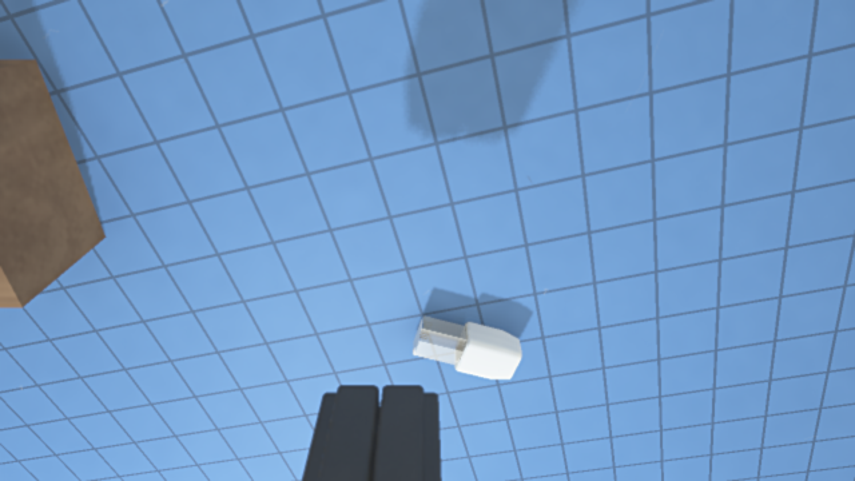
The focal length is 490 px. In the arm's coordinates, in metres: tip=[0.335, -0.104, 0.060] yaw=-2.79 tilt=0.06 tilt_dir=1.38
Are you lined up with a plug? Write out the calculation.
Plug: pixel (469, 348)
Where the gripper would land: (398, 290)
Error right in the image ≈ 0.024 m
Error up in the image ≈ -0.014 m
Image right, in the arm's axes = (cos(yaw), sin(yaw)) = (cos(-2.79), sin(-2.79)) = (-0.939, -0.344)
Image up, in the arm's axes = (-sin(yaw), cos(yaw)) = (0.344, -0.939)
Move = error right · image right + error up · image up = 0.024 · (-0.939, -0.344) + (-0.014) · (0.344, -0.939) = (-0.027, 0.005) m
New position = tip + move = (0.335, -0.104) + (-0.027, 0.005) = (0.308, -0.099) m
Distance to move = √((-0.027)² + 0.005²) = 0.027 m
Lined up (within 0.02 m)? 0.027 ≥ 0.02, so no
